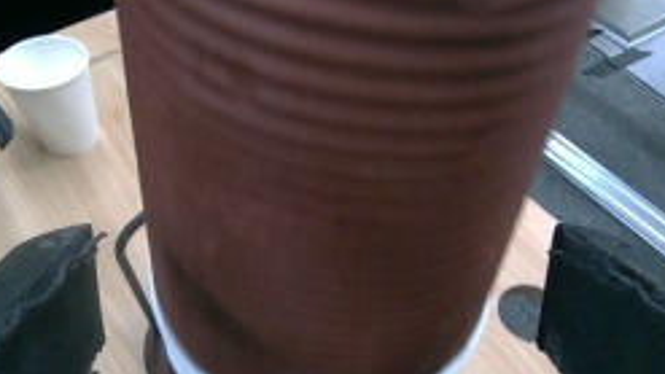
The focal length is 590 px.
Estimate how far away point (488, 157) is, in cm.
8.2
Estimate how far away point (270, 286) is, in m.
0.099
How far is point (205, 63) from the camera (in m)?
0.075
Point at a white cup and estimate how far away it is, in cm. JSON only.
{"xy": [41, 71], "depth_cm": 52.9}
